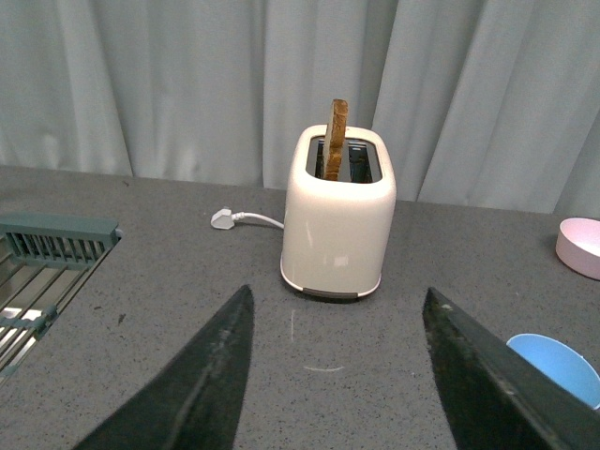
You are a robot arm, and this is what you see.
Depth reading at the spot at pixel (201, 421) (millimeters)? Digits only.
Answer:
63
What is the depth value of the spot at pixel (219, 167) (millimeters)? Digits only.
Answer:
744
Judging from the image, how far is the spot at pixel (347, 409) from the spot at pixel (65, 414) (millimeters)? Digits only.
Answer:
267
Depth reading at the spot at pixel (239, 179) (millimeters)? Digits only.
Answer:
755
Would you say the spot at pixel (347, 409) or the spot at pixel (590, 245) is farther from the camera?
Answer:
spot at pixel (590, 245)
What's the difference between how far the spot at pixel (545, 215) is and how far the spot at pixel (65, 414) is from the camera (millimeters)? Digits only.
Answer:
370
